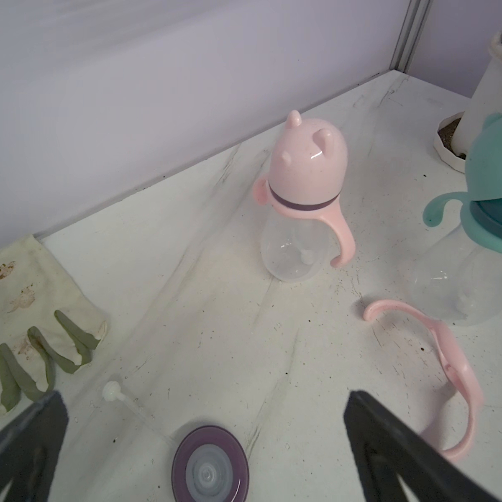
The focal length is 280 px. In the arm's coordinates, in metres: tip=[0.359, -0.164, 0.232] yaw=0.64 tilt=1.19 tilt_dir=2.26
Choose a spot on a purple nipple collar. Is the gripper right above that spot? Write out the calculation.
Purple nipple collar: pixel (211, 465)
Going straight down, the gripper lands at: (240, 470)
Gap right in the image ≈ -0.025 m
Gap up in the image ≈ 0.004 m
Image right, in the arm's axes = (cos(yaw), sin(yaw)) = (cos(0.64), sin(0.64)) = (0.802, 0.597)
Image up, in the arm's axes = (-sin(yaw), cos(yaw)) = (-0.597, 0.802)
Move = gap right × image right + gap up × image up = -0.025 × (0.802, 0.597) + 0.004 × (-0.597, 0.802) = (-0.022, -0.012) m
Goal = tip + move = (0.359, -0.164) + (-0.022, -0.012) = (0.337, -0.176) m
Length of the move = √((-0.022)² + (-0.012)²) = 0.025 m
Lined up (within 0.02 m)? 0.025 ≥ 0.02, so no
